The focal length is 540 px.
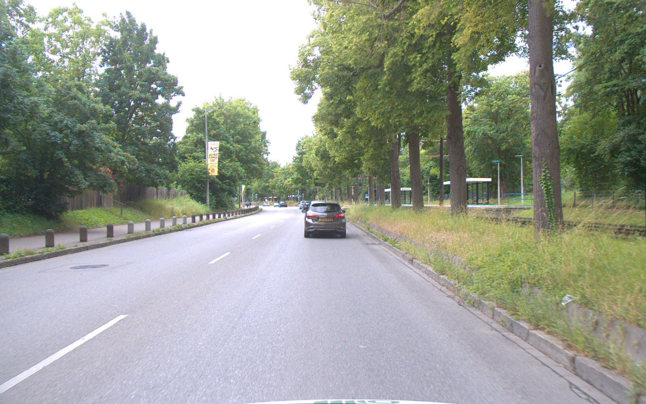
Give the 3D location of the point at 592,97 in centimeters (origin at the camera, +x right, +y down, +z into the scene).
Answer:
(1737, -634, 3570)

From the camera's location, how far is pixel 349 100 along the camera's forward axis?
1917 cm

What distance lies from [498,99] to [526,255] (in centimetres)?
5594

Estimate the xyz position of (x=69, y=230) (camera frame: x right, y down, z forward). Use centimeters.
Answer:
(-1213, 142, 2549)

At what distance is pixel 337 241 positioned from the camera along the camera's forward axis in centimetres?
2063

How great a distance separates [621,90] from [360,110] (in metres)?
18.1

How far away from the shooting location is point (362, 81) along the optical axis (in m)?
20.1

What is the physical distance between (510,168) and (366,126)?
3834 cm

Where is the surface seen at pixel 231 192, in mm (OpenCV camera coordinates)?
(-11671, -749, 65694)

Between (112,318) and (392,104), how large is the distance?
1714 cm

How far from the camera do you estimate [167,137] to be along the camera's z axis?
40373 millimetres

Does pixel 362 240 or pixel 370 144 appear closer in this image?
pixel 362 240

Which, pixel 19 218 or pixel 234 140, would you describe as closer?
pixel 19 218

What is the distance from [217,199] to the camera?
63.2 meters

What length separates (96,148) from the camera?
2608 cm

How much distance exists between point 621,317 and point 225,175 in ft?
200

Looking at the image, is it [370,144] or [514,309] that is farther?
[370,144]

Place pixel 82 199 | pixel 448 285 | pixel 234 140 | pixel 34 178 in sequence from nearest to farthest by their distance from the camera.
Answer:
pixel 448 285, pixel 34 178, pixel 82 199, pixel 234 140

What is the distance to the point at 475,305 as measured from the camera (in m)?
8.12

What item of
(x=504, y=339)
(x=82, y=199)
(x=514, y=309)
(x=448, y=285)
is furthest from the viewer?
(x=82, y=199)

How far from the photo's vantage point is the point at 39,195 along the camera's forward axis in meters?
25.1

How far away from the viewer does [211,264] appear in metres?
12.8

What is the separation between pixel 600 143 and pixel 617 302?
35319 mm
